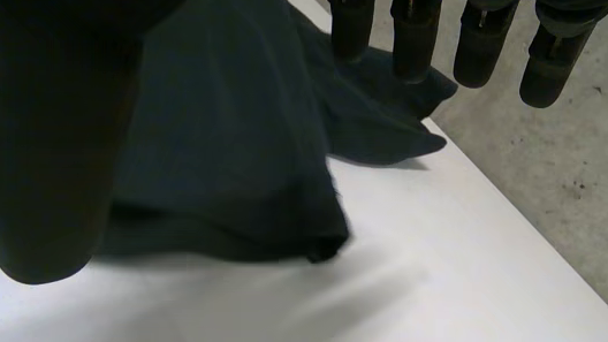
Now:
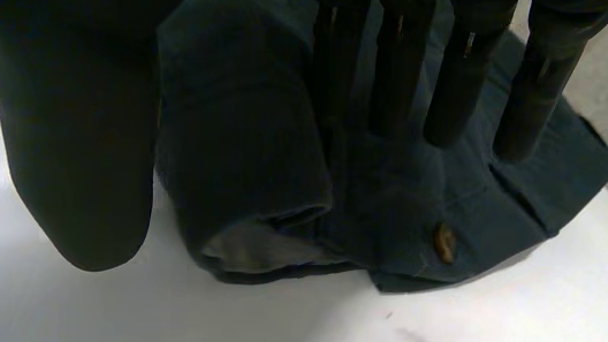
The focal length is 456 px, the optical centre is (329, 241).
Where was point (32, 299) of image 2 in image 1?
out of view
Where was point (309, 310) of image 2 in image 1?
out of view
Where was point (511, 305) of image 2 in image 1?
out of view
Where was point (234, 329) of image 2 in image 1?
out of view
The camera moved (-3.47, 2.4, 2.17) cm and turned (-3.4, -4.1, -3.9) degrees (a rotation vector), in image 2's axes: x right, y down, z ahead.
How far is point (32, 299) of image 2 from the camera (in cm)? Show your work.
In image 1: out of view, so can't triangulate
Estimated depth ≈ 11.6 cm
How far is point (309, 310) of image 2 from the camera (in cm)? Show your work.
In image 1: out of view, so can't triangulate
Estimated depth ≈ 15.7 cm
